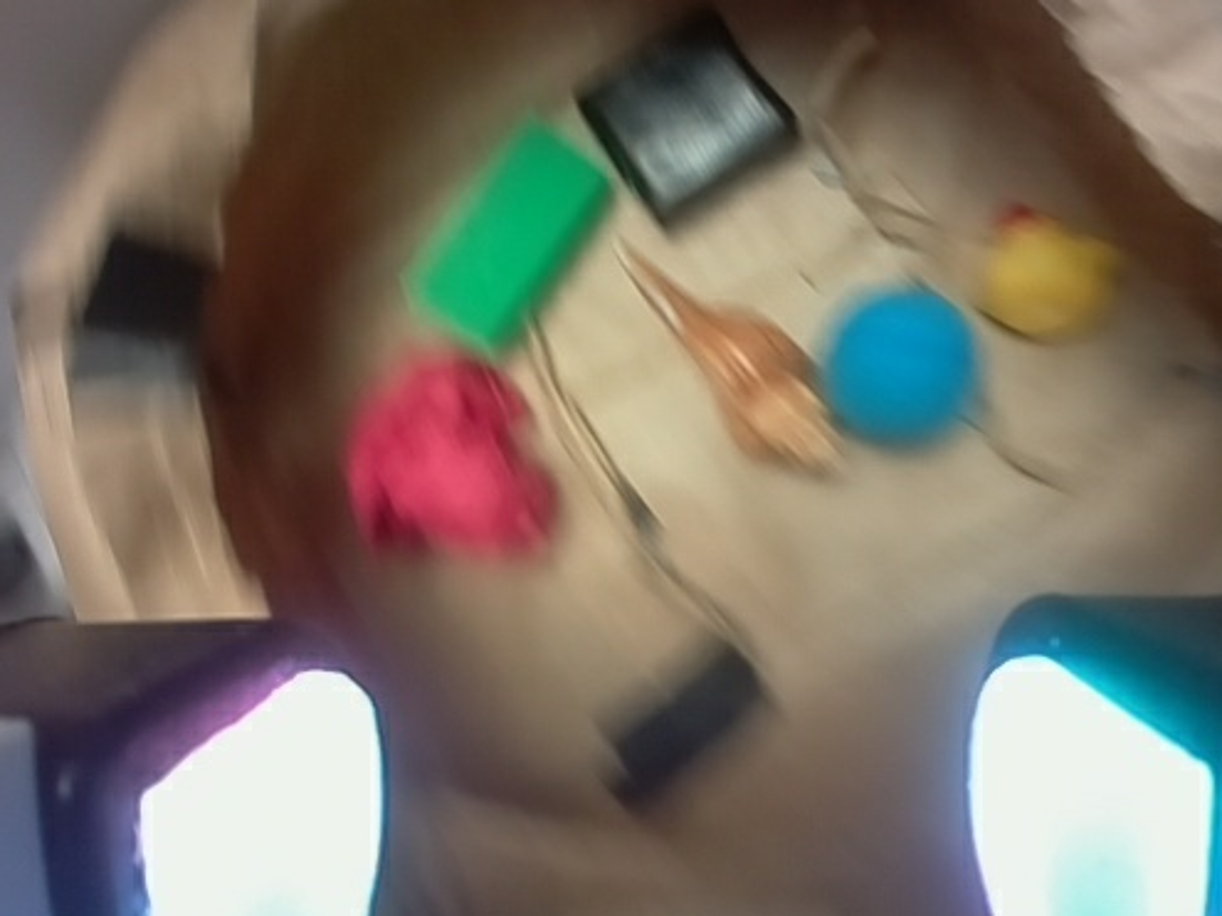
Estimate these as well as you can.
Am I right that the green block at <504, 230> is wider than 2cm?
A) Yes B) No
A
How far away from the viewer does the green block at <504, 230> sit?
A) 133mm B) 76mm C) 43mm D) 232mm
D
